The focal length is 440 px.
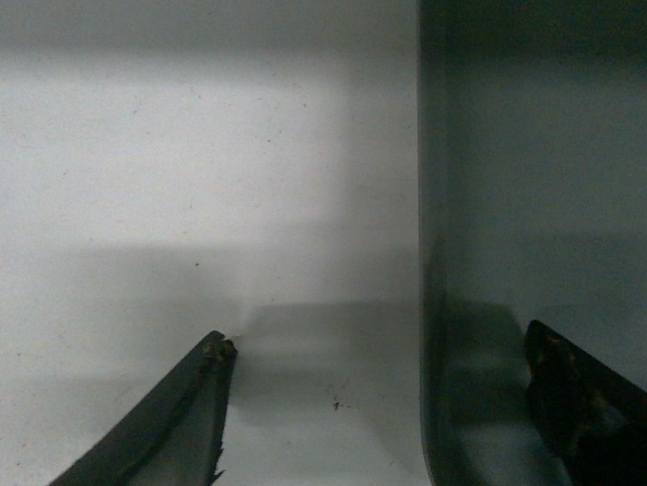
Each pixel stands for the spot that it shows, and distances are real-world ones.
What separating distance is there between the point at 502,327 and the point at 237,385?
65 millimetres

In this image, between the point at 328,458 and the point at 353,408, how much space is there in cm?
1.3

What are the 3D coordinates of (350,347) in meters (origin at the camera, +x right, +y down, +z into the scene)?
(0.006, 0.024, 0.101)

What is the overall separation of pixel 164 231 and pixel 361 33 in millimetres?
69

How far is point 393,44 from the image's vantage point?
0.360 feet

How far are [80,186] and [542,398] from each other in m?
0.115

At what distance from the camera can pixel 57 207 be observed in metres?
0.109

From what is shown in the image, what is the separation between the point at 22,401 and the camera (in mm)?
107

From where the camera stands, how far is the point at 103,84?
11.1 centimetres

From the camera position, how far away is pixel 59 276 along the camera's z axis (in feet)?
0.357

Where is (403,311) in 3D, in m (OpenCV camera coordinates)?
(0.019, 0.016, 0.103)

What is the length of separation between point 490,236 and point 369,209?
32 millimetres

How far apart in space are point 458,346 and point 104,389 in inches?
3.25

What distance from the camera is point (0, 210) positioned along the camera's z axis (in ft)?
0.361

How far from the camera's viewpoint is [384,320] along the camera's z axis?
10.2cm

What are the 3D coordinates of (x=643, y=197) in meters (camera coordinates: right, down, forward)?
(0.081, -0.012, 0.109)

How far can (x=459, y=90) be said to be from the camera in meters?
0.111

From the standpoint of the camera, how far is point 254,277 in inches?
4.33
